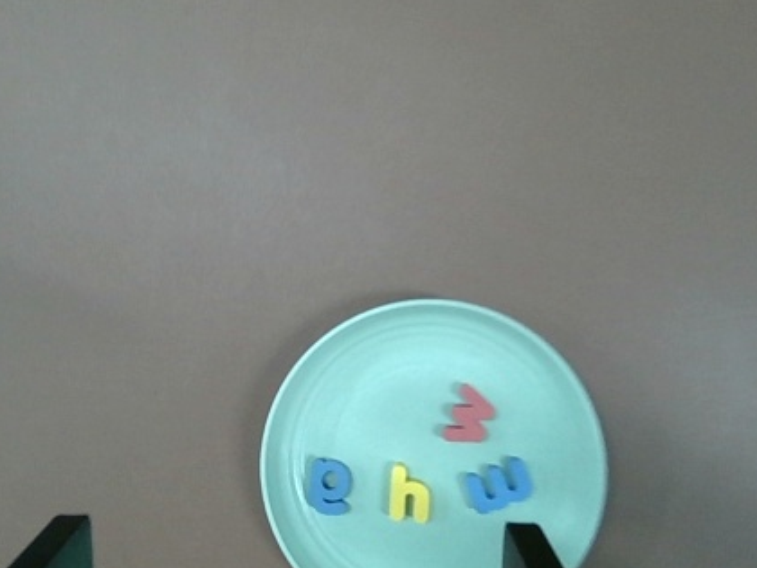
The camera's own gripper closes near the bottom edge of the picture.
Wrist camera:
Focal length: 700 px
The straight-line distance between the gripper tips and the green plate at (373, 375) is 26.9 centimetres.
